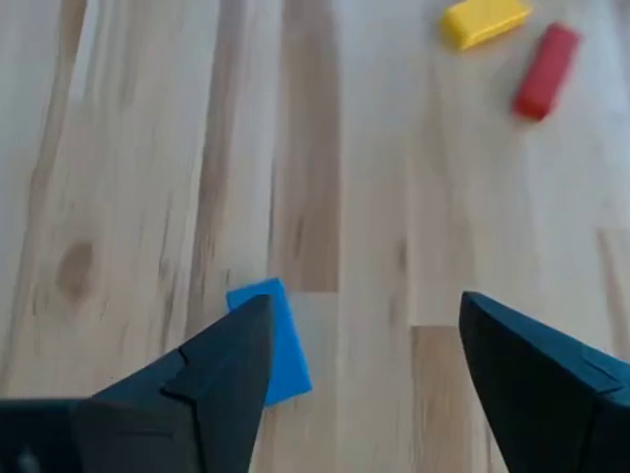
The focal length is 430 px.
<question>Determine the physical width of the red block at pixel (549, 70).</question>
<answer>about 2.6 cm</answer>
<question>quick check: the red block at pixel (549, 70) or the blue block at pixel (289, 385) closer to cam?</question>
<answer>the blue block</answer>
